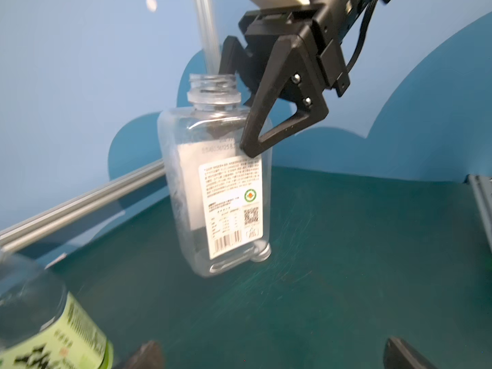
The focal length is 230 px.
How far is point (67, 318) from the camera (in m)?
0.192
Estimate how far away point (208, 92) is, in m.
0.164
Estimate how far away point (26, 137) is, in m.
0.388
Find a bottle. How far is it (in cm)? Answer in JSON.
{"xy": [218, 182], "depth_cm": 18.4}
